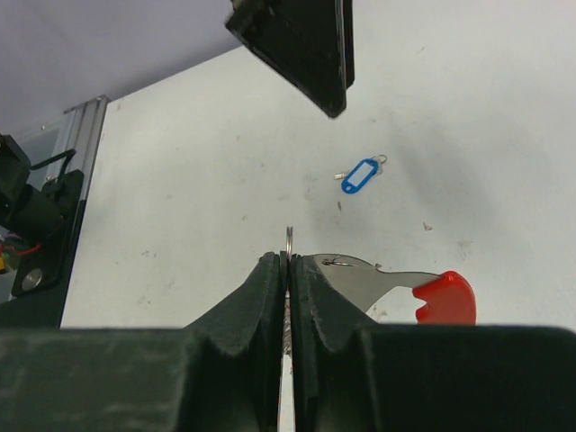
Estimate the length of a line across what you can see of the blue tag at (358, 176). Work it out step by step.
Real span ≈ 5.0 cm
Edge pixels: (344, 192), (374, 160)
Span in pixels = √((374 − 344)² + (192 − 160)²) = 44 px
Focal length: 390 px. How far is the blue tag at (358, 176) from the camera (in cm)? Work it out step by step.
Depth = focal length × real span / span in pixels = 390 × 5.0 / 44 = 44.3 cm
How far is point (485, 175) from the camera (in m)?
0.379
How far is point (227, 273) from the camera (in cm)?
41.3
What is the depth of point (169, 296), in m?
0.420
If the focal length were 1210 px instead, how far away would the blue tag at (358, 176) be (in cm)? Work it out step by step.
Depth = focal length × real span / span in pixels = 1210 × 5.0 / 44 = 137.5 cm
